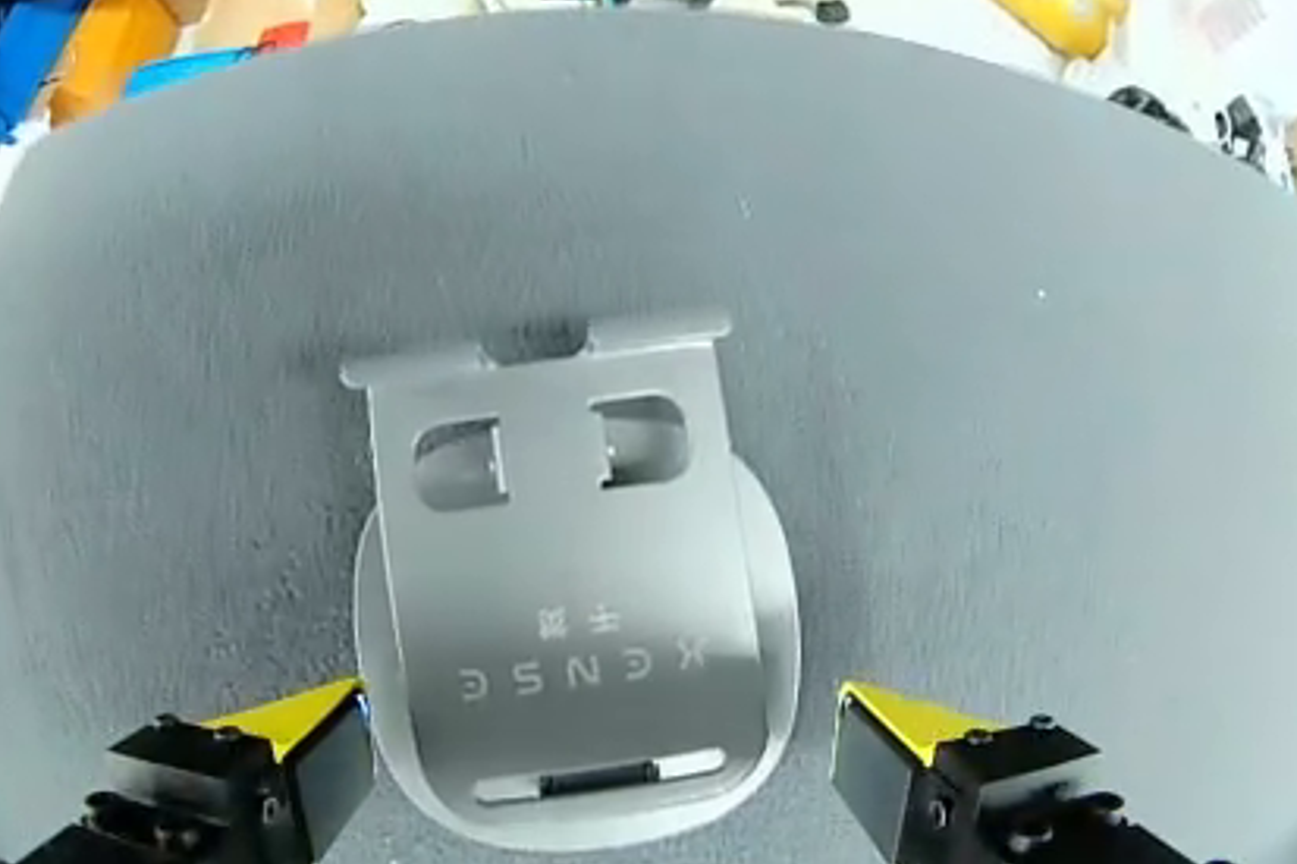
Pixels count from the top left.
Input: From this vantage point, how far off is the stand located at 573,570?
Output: About 0.103 m
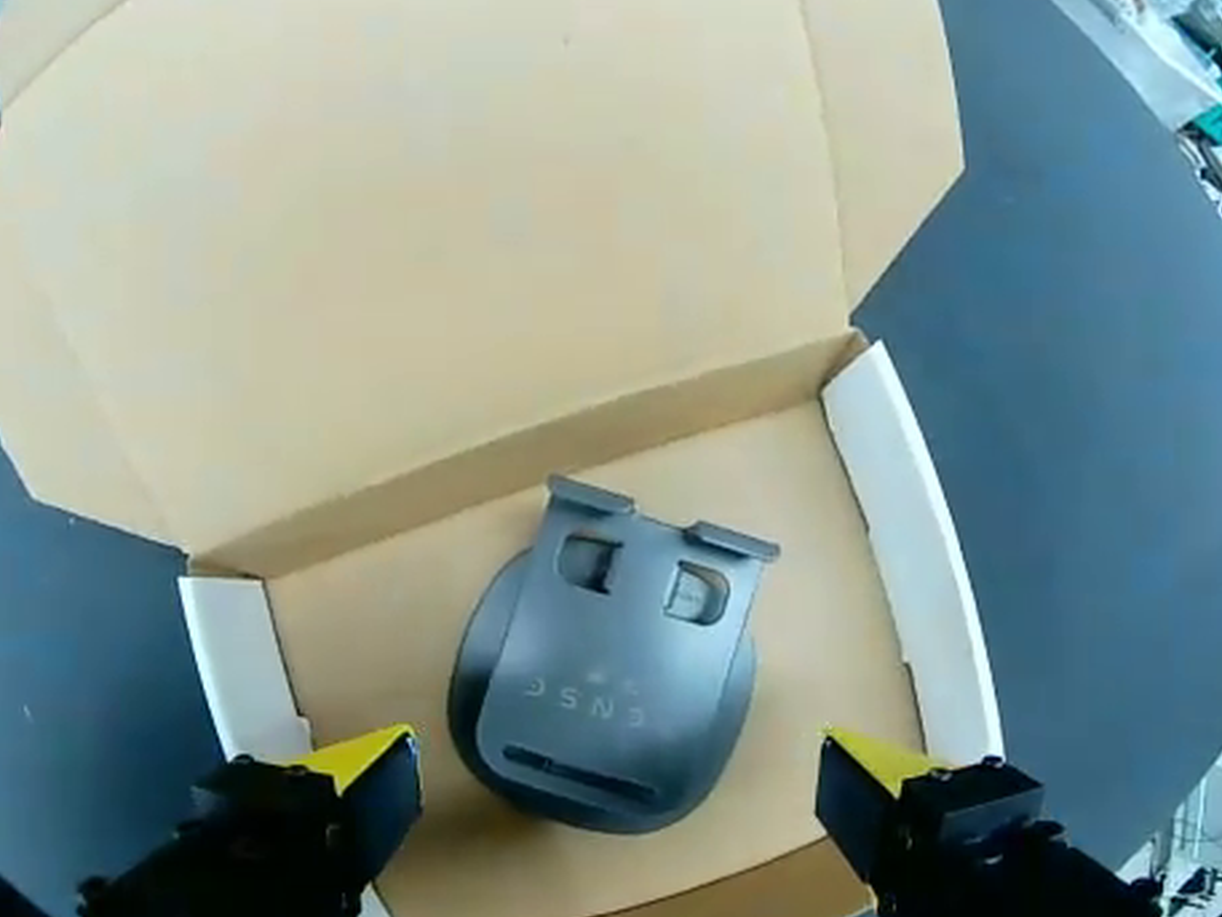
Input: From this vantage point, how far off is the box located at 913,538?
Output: About 0.133 m
